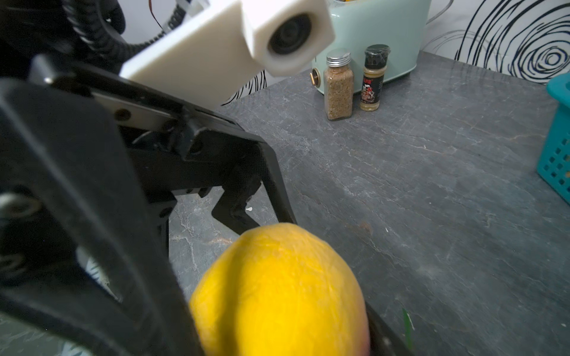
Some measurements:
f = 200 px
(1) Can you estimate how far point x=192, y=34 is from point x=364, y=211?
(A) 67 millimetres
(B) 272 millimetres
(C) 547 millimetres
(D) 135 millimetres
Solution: B
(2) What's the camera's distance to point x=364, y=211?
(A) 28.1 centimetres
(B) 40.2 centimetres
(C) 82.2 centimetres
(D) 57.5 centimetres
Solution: A
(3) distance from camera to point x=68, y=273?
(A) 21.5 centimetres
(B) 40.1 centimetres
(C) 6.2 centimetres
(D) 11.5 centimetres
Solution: C
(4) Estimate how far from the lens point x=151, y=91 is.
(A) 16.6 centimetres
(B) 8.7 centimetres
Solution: B
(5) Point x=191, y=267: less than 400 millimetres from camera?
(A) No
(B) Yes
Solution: B
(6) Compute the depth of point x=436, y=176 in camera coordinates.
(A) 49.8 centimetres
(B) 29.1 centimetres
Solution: B
